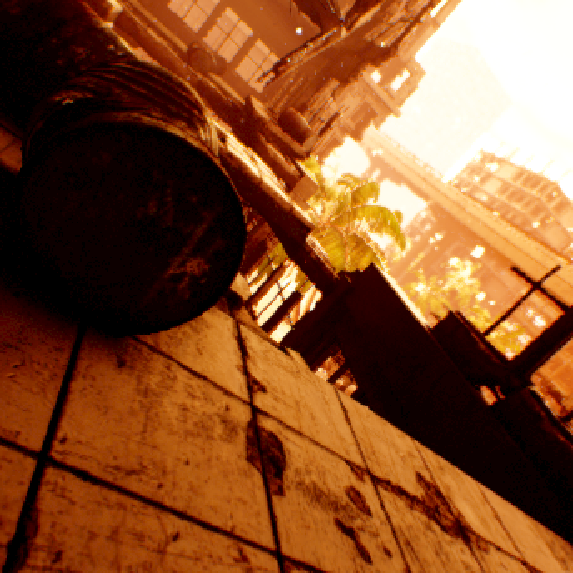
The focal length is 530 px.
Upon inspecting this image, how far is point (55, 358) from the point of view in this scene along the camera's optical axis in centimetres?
118

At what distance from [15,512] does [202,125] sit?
1341 mm

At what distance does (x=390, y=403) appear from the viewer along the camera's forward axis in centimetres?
587

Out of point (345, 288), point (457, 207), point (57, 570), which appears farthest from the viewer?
point (457, 207)

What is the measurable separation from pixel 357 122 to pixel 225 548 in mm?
40887

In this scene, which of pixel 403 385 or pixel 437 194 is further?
pixel 437 194

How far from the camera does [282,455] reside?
5.02 feet

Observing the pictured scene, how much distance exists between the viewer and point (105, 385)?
123cm

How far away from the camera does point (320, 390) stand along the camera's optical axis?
7.19 feet

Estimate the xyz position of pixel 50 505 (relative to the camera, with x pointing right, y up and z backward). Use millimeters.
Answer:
(-387, -365, -867)

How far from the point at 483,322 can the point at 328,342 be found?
5727cm

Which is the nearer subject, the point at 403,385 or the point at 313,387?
the point at 313,387

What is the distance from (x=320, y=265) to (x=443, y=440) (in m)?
3.57

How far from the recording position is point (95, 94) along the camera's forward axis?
1624mm

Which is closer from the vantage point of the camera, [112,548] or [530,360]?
[112,548]

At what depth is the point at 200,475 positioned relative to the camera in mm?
1195

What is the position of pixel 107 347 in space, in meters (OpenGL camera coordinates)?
(-0.45, -0.16, -1.36)

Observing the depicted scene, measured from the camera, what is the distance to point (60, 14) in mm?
2425

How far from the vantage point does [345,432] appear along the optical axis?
79.5 inches

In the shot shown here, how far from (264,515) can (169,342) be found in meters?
0.61

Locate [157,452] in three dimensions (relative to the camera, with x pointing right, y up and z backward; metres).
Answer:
(-0.28, -0.37, -1.16)

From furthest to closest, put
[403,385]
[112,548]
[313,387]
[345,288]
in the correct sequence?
[345,288] > [403,385] > [313,387] > [112,548]

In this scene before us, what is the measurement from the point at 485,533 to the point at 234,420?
146 centimetres
